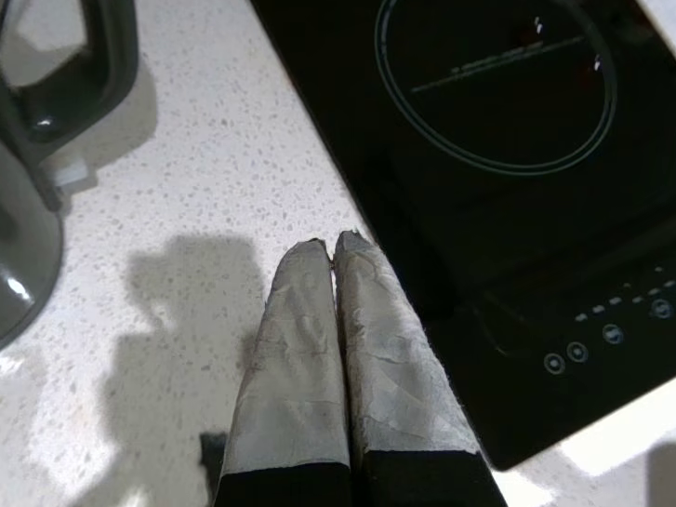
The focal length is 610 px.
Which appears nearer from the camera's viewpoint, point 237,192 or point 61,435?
point 61,435

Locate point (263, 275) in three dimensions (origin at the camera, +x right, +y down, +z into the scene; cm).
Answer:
(-4.5, 1.4, 36.5)

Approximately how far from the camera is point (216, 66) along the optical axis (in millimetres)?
412

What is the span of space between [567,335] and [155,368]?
261mm

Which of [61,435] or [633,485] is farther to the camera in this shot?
[633,485]

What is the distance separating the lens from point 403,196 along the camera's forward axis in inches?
16.11

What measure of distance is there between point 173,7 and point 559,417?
372 millimetres

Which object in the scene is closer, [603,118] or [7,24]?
[7,24]

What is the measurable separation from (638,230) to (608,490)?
0.182 metres

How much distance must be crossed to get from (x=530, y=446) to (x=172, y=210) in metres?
0.260

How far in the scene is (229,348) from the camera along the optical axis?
345mm

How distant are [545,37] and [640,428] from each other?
29.7 centimetres

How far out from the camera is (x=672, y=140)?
489 millimetres

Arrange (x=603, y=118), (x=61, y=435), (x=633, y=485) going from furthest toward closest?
(x=603, y=118) > (x=633, y=485) > (x=61, y=435)

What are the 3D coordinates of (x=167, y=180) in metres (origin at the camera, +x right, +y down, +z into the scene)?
(-0.106, -0.045, 0.372)

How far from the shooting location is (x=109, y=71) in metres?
0.250

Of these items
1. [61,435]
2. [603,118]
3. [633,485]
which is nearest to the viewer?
[61,435]

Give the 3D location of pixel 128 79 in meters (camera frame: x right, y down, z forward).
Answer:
(-0.090, -0.075, 0.257)

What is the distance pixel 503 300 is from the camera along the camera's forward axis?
40.0 cm

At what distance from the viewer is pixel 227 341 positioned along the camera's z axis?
1.134 ft

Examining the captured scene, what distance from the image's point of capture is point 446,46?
1.529 feet

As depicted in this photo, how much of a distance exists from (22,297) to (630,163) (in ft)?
1.388

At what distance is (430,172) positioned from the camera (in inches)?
16.58
